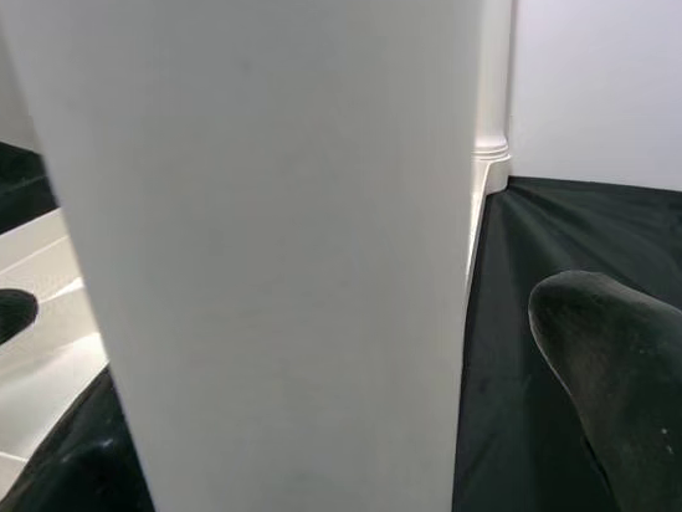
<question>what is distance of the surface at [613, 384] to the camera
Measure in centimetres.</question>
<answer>6.8cm.</answer>
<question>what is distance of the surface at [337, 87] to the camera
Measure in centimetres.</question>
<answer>4.8cm.</answer>
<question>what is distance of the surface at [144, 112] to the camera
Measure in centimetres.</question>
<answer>4.4cm.</answer>
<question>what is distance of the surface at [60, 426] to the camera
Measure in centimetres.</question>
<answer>6.5cm.</answer>
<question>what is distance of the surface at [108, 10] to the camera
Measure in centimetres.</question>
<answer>4.0cm.</answer>
